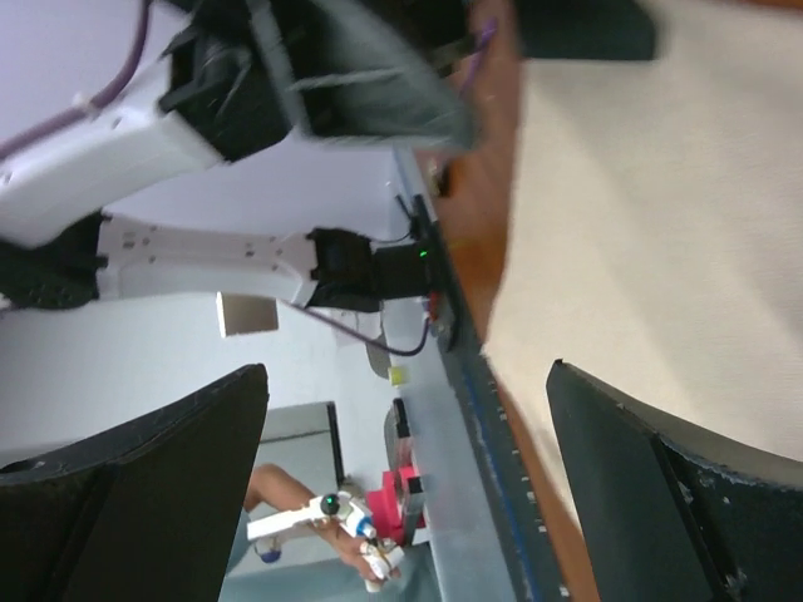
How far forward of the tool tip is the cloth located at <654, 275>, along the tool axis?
around 5.5 cm

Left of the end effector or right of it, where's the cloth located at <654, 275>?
right

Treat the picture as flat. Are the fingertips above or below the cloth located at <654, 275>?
below

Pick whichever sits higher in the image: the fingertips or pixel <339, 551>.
the fingertips

